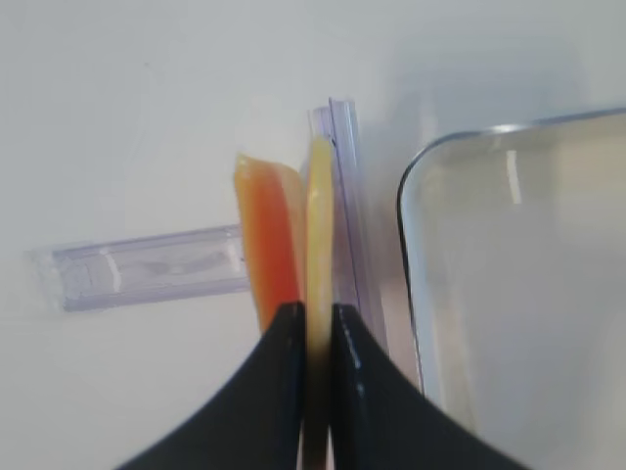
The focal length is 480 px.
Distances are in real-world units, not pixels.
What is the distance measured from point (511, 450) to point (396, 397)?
0.21 metres

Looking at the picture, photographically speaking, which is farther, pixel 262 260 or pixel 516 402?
pixel 516 402

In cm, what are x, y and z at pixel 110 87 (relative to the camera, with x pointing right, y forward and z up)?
(-10.5, 24.9, 6.5)

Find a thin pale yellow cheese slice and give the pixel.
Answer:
[320, 220]

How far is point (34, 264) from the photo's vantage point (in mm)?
271

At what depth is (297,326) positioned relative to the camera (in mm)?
102

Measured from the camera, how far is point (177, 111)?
0.803 feet

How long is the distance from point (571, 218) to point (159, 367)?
225 millimetres

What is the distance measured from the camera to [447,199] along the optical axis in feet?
0.76

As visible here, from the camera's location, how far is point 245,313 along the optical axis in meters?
0.26

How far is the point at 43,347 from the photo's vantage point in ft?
0.91

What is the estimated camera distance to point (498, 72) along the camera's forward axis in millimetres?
219

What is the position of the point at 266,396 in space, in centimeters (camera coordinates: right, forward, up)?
(-0.8, 7.7, -2.9)

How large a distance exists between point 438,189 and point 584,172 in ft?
0.21

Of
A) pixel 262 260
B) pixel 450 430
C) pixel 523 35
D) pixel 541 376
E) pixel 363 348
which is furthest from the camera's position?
pixel 541 376

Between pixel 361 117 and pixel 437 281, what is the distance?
0.291 feet

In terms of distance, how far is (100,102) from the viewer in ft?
0.82

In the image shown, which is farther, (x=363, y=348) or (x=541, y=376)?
(x=541, y=376)
